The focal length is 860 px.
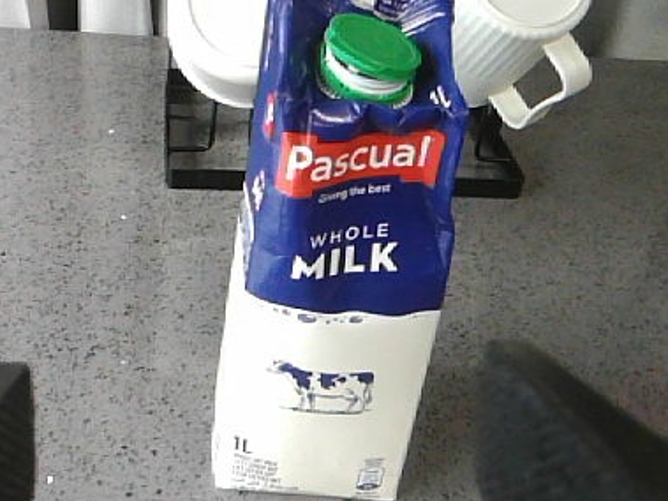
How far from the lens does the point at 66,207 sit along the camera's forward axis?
48.3 cm

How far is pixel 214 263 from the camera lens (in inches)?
18.20

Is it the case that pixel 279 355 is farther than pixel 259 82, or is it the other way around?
pixel 279 355

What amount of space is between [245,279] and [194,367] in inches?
5.12

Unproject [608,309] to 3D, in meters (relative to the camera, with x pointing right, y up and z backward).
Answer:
(0.146, -0.031, -0.478)

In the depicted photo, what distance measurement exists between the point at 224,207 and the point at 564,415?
0.419m

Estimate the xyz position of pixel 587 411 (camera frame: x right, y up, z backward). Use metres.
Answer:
(0.026, -0.017, -0.095)

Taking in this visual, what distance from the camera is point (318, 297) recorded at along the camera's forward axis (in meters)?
0.278

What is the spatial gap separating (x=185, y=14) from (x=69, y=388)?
18.5 centimetres

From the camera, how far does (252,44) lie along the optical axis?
1.370ft

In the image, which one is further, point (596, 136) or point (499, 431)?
point (596, 136)

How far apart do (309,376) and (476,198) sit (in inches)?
10.76

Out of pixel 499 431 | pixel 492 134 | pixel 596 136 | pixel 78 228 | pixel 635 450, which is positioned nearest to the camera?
pixel 635 450

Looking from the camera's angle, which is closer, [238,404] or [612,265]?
[238,404]

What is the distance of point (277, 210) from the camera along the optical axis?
10.23 inches

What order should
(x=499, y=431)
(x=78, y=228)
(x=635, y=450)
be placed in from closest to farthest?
(x=635, y=450), (x=499, y=431), (x=78, y=228)

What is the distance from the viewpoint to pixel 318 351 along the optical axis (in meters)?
0.295

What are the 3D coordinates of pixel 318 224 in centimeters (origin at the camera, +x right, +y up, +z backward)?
(-0.5, 0.8, -26.4)

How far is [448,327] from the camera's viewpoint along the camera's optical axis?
0.449 metres

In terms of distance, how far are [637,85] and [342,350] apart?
19.95 inches

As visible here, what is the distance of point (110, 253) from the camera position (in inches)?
17.99

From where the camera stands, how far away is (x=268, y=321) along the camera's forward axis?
0.289 m

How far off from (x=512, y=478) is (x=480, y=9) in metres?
0.368
